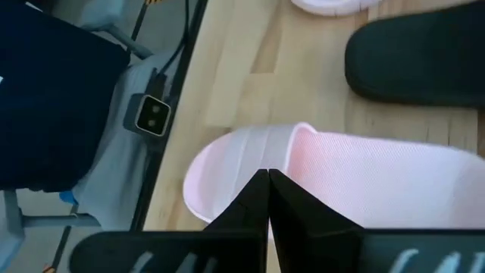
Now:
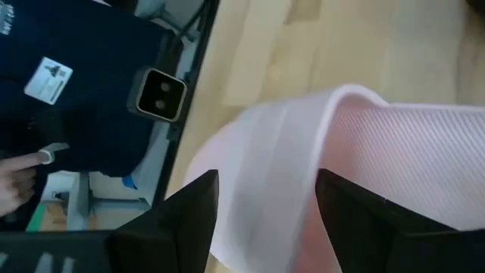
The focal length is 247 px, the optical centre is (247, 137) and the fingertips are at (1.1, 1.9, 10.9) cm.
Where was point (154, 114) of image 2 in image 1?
[148, 130]
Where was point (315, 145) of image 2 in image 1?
[286, 159]
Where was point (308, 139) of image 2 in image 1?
[282, 152]
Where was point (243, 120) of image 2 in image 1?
[235, 138]
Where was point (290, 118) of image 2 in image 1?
[270, 140]
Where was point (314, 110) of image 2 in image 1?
[284, 136]
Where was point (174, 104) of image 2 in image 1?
[161, 122]
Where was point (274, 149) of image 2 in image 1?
[260, 161]
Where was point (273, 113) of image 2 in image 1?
[258, 135]
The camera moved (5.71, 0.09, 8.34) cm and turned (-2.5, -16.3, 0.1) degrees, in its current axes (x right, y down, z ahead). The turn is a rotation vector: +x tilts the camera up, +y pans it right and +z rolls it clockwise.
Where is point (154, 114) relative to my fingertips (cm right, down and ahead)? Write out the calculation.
In image 1: (148, 130)
Lens distortion: small
With the camera's turn undone = (148, 130) rotated by (2.5, 16.3, -0.1) degrees = (223, 120)
Disparity in x = 223 − 154 = 69 px
Pixels from centre = 223 − 247 = -24 px
Depth = (focal length × move right − pixels from centre × move ahead) / disparity = (247 × 5.71 − (-24) × 8.34) / 69 = (1410.37 − (-200.16)) / 69 = 1610.53 / 69 = 23.3 cm
Right of the camera = (x − centre x) × depth / focal length = (154 − 247) × 23.3 / 247 = -8.8 cm
Down from the camera = (y − centre y) × depth / focal length = (114 − 137) × 23.3 / 247 = -2.2 cm
From the fingertips = (right, down, depth) − fingertips = (-8.8, -2.2, 23.3) − (1.1, 1.9, 10.9) = (-9.9, -4.1, 12.4) cm
Between the fingers? no
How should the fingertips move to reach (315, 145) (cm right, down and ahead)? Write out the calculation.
In image 1: (286, 159)
Lens distortion: small
With the camera's turn undone = (286, 159) rotated by (2.5, 16.3, -0.1) degrees = (363, 149)
Disparity in x = 363 − 315 = 48 px
Pixels from centre = 363 − 247 = 116 px
Depth = (focal length × move right − pixels from centre × move ahead) / disparity = (247 × 5.71 − 116 × 8.34) / 48 = (1410.37 − 967.44) / 48 = 442.93 / 48 = 9.2 cm
Right of the camera = (x − centre x) × depth / focal length = (315 − 247) × 9.2 / 247 = 2.5 cm
Down from the camera = (y − centre y) × depth / focal length = (145 − 137) × 9.2 / 247 = 0.3 cm
From the fingertips = (right, down, depth) − fingertips = (2.5, 0.3, 9.2) − (1.1, 1.9, 10.9) = (1.4, -1.6, -1.7) cm
Between the fingers? no
